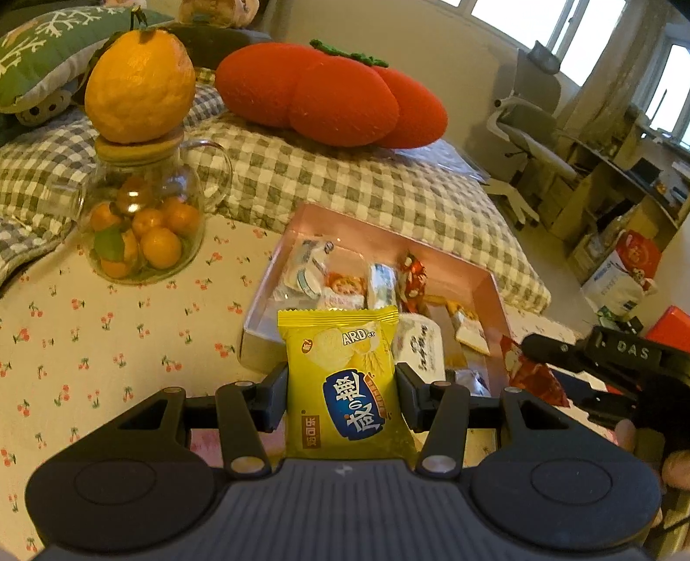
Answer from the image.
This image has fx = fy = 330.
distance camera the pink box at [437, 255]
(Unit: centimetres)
Its depth is about 38.5 cm.
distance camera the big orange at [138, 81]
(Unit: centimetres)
Its depth is about 16.0 cm.
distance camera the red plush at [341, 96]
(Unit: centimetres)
Its depth is about 33.8 cm.
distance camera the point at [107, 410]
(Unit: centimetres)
Its depth is about 17.4 cm.
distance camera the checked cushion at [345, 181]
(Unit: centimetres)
Its depth is about 38.8 cm.
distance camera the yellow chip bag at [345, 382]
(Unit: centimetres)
Its depth is about 13.3 cm.
